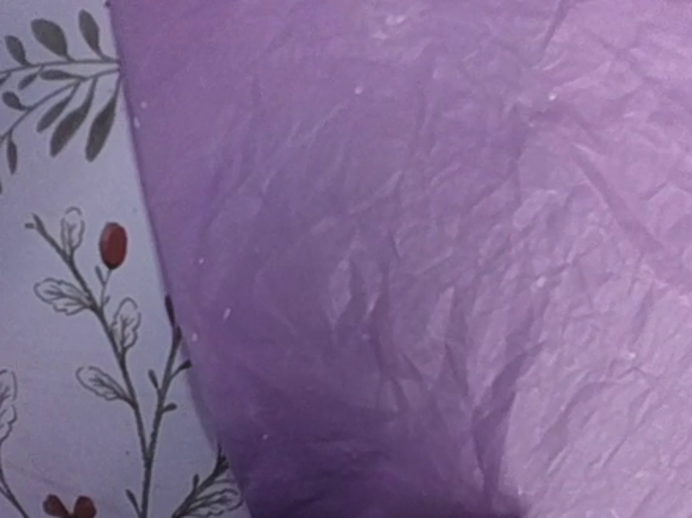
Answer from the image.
The spot at pixel (164, 310) has a depth from the camera of 4 in.
The image puts the spot at pixel (66, 169) at a depth of 3 in.
Between the spot at pixel (640, 85) and the spot at pixel (49, 315), the distance is 5 in.
The camera is separated from the spot at pixel (637, 328) by 4 in.
From where the picture was taken, the spot at pixel (103, 218) is about 4 in away.
